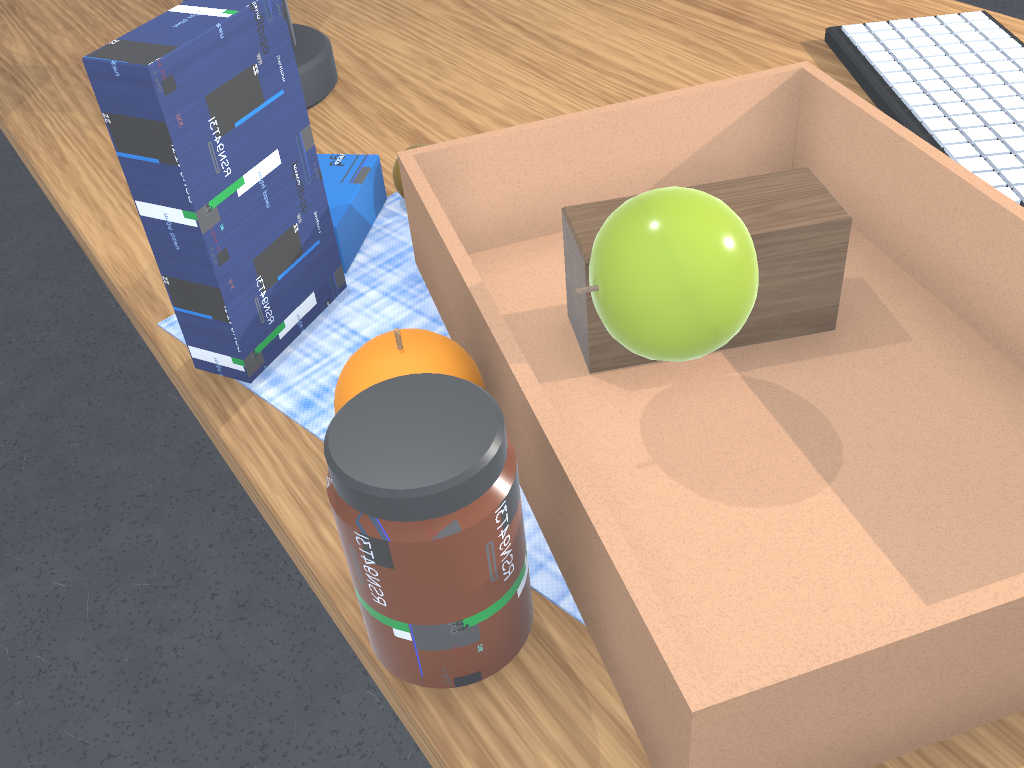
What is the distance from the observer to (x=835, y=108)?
1.940 ft

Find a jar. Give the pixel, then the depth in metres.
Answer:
[432, 527], 0.331 metres

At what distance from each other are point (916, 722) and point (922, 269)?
288 millimetres

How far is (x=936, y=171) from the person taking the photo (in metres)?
0.518

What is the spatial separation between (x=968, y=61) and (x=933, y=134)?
0.120 meters

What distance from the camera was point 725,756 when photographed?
1.026 ft

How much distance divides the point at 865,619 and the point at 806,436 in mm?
104

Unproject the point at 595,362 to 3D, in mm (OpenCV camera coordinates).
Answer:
(43, -11, 516)

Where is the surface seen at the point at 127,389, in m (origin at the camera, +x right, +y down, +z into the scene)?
(-0.695, 0.010, 1.828)

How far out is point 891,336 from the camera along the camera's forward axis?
1.721ft

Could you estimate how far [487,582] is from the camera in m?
0.355

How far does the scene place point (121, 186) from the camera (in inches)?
28.91

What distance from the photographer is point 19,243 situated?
2.266 meters

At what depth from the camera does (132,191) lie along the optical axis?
485mm

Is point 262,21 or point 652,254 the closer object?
point 652,254

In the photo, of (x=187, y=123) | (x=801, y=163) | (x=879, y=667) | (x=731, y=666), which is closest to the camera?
(x=879, y=667)

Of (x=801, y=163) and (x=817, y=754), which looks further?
(x=801, y=163)

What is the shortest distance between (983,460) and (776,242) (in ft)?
0.449
